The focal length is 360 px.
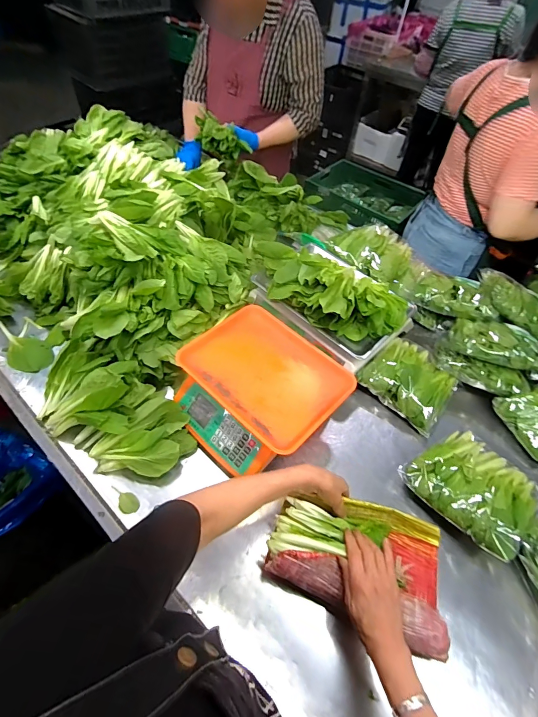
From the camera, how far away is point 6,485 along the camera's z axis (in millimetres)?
1001

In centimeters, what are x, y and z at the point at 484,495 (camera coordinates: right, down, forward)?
(36.1, 23.0, 61.4)

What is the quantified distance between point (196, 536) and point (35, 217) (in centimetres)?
96.6

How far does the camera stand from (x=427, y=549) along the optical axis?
614 millimetres

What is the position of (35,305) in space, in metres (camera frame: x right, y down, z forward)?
(-0.567, -0.128, 0.866)

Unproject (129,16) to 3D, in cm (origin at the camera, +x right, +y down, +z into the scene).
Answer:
(-66.9, -162.9, 170.0)

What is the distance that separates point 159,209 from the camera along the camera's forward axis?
881 millimetres

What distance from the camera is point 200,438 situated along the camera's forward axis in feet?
2.296

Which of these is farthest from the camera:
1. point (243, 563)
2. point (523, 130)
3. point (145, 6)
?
point (145, 6)

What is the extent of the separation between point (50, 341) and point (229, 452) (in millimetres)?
507

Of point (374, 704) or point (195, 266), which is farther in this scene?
point (195, 266)

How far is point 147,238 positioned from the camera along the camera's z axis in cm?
81.4

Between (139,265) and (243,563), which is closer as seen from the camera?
(243,563)

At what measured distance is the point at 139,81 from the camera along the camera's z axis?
190.4 centimetres

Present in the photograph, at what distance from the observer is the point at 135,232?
80.1cm

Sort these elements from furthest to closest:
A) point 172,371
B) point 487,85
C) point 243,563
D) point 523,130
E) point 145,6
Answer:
point 145,6 → point 487,85 → point 523,130 → point 172,371 → point 243,563

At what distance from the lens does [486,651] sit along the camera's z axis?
551mm

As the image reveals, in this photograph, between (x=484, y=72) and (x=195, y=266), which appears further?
(x=484, y=72)

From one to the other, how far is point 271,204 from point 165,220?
41.8 cm

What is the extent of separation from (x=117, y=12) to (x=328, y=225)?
156.6 cm

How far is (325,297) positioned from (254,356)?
0.193 m

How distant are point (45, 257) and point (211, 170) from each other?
21.22 inches

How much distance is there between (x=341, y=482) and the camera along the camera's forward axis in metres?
0.607
